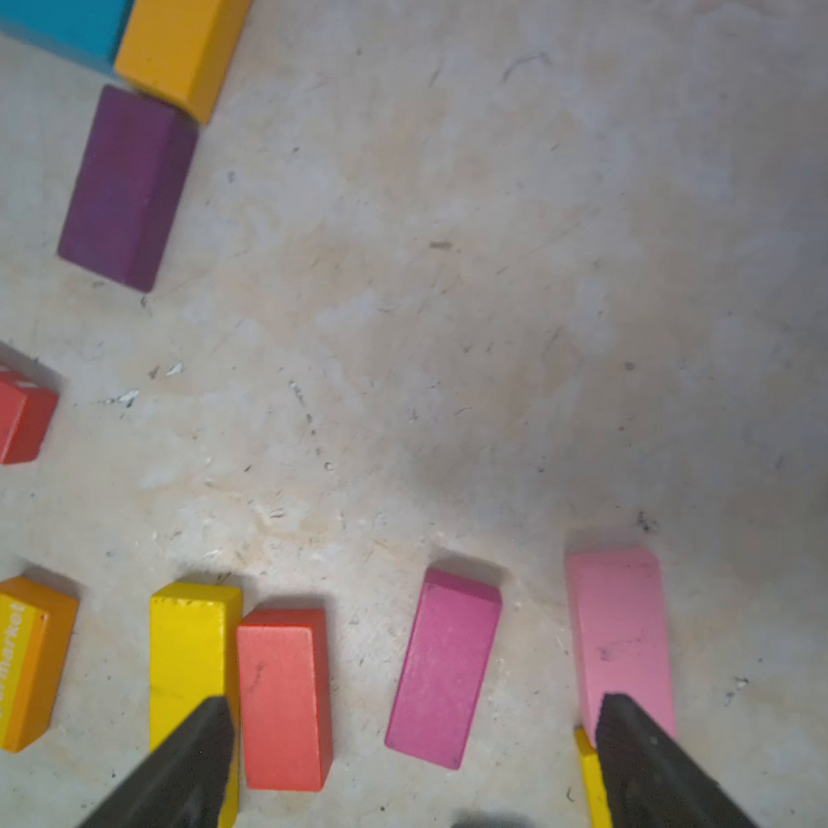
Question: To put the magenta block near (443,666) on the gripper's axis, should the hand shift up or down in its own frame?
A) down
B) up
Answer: A

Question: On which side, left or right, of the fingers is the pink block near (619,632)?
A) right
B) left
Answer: A

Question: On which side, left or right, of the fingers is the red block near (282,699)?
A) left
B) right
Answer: A

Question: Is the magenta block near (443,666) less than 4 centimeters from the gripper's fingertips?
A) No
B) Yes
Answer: A

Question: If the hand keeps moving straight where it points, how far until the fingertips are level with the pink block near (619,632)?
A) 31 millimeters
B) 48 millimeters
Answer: B

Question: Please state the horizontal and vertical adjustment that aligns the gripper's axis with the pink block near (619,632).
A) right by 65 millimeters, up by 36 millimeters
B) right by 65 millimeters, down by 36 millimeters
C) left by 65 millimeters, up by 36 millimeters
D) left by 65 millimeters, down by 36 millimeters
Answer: B

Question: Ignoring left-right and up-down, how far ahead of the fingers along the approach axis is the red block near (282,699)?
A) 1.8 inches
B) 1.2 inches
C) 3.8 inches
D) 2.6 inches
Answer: A

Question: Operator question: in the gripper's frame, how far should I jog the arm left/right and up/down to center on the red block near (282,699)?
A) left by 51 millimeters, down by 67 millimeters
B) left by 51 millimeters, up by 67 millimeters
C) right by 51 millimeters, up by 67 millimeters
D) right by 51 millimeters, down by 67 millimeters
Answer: A

